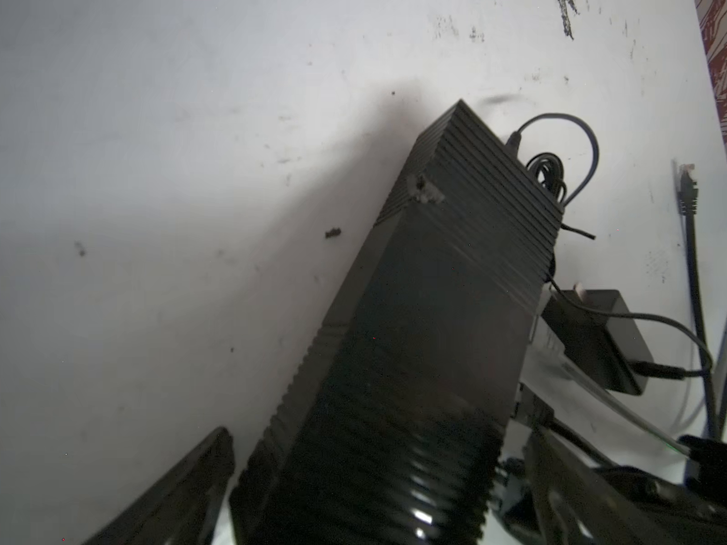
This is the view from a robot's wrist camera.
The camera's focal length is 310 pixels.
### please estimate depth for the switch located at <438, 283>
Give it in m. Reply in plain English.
The depth is 0.096m.

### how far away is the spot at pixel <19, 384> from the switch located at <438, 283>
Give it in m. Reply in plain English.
Just about 0.113m.

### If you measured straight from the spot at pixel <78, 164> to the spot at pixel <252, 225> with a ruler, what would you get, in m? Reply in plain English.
I get 0.047m.

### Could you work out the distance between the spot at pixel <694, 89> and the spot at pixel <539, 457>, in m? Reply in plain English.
Estimated: 0.445m.

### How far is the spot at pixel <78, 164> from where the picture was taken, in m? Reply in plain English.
Approximately 0.088m.

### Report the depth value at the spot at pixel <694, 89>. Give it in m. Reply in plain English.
Approximately 0.310m.

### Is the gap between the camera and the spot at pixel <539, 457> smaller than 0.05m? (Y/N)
N

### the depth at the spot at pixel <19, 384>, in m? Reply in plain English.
Roughly 0.081m.

